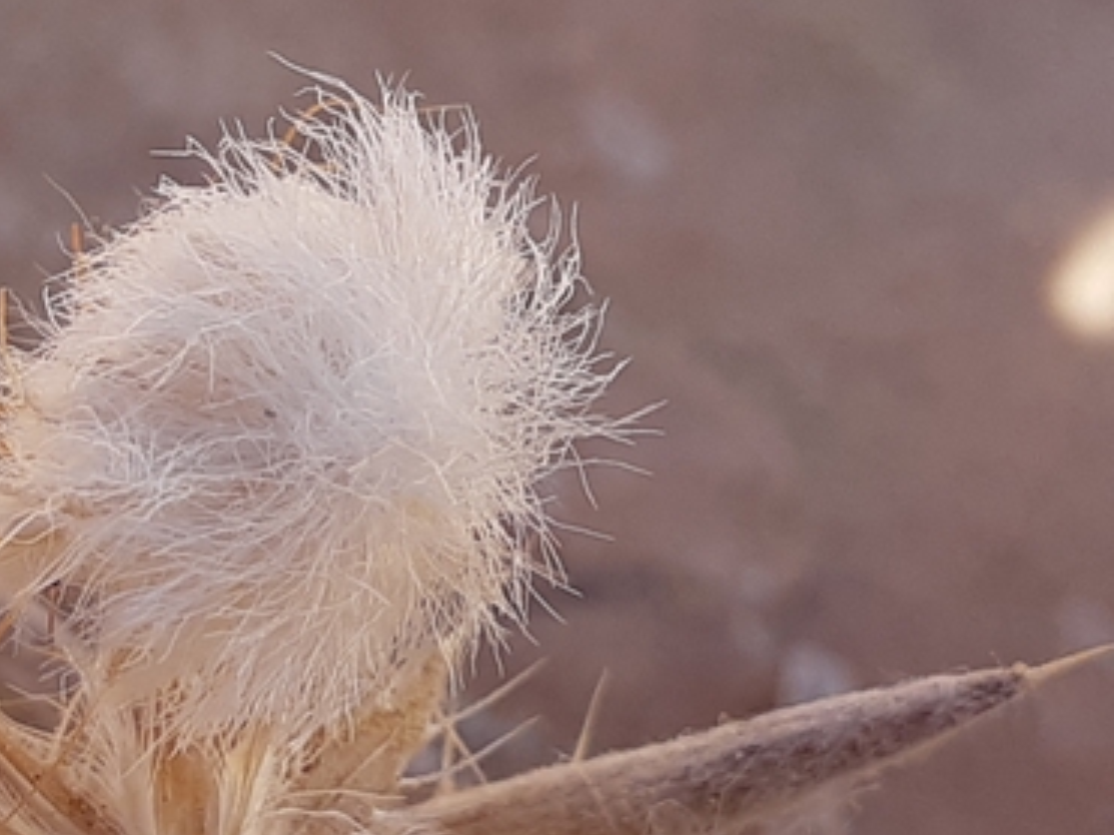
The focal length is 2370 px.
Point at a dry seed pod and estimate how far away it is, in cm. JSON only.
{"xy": [283, 422], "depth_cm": 3.9}
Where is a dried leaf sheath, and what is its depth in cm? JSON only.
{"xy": [713, 773], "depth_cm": 4.5}
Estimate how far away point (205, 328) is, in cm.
4.0
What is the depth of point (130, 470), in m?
0.039
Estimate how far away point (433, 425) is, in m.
0.039
